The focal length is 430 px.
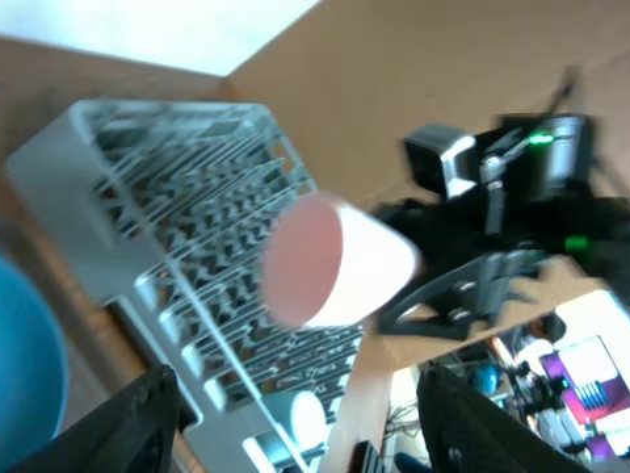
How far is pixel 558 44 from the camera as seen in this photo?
0.809 meters

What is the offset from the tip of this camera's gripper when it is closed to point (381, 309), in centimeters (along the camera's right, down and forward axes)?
(4.3, 1.0, 16.1)

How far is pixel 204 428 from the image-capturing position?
0.422 m

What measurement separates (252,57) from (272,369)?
712mm

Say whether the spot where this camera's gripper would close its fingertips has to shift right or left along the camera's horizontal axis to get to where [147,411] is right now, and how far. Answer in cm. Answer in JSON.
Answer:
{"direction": "left", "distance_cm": 2.6}

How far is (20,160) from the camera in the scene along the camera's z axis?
1.299 feet

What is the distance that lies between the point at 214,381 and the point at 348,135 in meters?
0.680

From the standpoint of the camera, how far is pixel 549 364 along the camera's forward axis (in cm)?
282.5

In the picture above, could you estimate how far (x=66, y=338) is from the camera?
371 mm

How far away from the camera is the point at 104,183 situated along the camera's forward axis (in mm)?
381

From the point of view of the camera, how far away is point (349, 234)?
22.4 cm

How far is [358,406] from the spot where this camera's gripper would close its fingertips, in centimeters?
74.9

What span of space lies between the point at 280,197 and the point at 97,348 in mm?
504

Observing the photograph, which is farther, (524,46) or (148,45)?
(524,46)

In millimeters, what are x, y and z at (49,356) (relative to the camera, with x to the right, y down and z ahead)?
(-199, 90, 310)

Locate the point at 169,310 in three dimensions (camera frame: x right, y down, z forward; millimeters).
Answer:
(-139, 71, 404)

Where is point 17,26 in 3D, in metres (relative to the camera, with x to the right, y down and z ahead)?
(-0.352, -0.248, 0.489)

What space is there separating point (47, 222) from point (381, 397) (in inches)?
28.12

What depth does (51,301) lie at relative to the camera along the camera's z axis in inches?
14.63

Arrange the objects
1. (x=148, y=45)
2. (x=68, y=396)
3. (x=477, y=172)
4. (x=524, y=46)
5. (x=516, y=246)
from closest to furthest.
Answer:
1. (x=477, y=172)
2. (x=516, y=246)
3. (x=68, y=396)
4. (x=148, y=45)
5. (x=524, y=46)

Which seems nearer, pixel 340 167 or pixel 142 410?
pixel 142 410

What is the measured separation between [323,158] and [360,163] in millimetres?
86

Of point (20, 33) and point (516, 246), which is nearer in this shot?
point (516, 246)

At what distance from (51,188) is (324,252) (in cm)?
30.6

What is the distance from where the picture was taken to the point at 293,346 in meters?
0.650

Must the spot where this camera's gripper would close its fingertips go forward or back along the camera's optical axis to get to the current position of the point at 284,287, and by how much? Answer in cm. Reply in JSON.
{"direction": "forward", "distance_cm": 13.9}

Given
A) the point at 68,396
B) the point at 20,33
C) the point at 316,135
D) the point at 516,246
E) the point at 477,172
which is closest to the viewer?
the point at 477,172
